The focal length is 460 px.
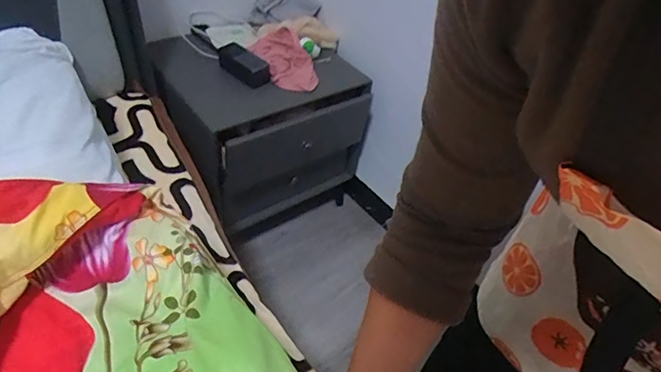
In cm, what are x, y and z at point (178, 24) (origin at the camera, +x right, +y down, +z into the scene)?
(-38.3, -40.6, 115.9)

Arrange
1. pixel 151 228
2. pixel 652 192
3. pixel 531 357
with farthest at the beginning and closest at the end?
pixel 531 357
pixel 151 228
pixel 652 192

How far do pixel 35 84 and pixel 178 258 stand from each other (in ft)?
1.089

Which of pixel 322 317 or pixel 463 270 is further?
pixel 322 317

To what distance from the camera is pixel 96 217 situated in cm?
48.9

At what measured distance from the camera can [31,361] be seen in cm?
45.4

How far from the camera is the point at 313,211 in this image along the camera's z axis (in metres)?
1.458

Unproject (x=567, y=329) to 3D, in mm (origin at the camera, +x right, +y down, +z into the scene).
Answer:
(297, 179, 575)

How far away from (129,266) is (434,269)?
1.084 feet

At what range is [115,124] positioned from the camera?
85.1 centimetres

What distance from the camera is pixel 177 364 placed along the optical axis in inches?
16.93

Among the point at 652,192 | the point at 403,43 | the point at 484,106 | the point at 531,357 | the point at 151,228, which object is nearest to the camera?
the point at 652,192

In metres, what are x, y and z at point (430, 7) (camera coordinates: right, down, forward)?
(0.338, -0.605, 1.559)

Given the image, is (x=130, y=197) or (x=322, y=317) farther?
(x=322, y=317)

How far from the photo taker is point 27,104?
0.596 m

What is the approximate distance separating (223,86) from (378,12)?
2.098 feet

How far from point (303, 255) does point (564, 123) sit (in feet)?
3.806

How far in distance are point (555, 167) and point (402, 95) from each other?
1294mm

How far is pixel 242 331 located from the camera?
0.428 m

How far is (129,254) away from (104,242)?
3.4 centimetres

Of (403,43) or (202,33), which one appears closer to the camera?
(202,33)

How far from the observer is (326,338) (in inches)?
45.96

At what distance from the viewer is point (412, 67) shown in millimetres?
1521
